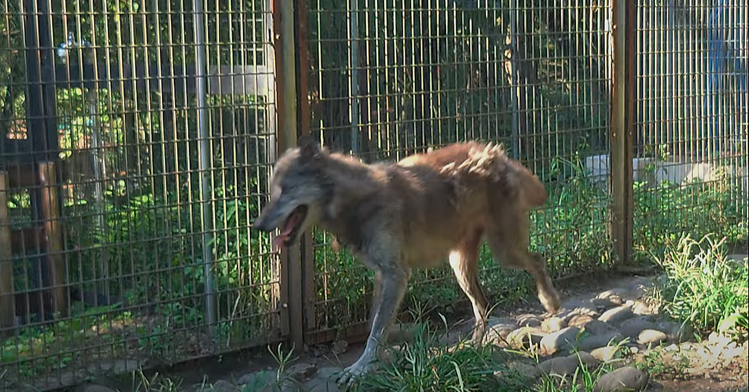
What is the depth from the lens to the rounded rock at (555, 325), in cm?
664.5
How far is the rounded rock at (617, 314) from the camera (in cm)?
678.1
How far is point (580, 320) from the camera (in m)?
6.742
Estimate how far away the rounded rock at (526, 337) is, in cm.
624.2
